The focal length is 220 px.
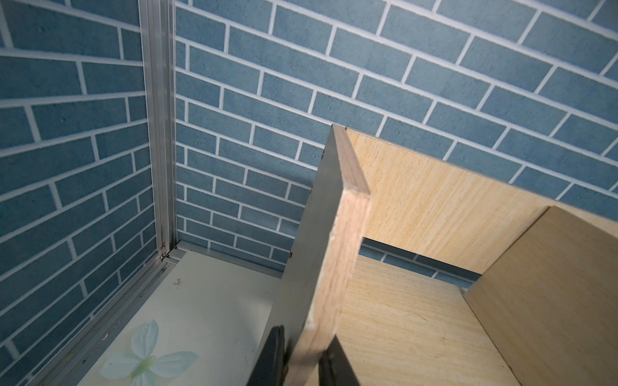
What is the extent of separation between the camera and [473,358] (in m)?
0.177

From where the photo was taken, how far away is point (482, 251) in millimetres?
211

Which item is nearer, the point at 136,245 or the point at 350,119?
the point at 350,119

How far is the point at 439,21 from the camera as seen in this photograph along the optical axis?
30.7 centimetres

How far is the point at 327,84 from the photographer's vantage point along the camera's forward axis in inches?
14.05

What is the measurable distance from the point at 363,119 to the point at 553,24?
26.3 centimetres

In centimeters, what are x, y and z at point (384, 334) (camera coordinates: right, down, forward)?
(6.5, 9.9, 17.3)

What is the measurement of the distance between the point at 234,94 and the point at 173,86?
111 millimetres

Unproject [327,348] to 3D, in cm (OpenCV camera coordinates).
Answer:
(0.8, 4.7, 7.4)

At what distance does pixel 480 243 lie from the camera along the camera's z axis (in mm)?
208

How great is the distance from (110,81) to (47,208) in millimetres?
177

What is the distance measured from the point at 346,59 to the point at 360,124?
0.317ft

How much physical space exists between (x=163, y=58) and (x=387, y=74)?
36.1cm

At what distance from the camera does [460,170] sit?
0.579 ft

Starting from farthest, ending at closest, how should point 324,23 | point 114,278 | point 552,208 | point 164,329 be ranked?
point 114,278, point 164,329, point 324,23, point 552,208

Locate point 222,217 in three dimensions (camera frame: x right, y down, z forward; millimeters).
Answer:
(-188, 32, 500)

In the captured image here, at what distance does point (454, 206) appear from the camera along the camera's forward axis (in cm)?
19.2

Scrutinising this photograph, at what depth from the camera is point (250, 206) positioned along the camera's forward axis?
477mm

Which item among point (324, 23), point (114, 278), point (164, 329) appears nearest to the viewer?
point (324, 23)

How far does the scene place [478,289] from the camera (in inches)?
8.78

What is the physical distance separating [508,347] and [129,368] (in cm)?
45.7

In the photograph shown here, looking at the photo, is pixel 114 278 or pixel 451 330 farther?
pixel 114 278

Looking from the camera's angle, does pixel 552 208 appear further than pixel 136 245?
No
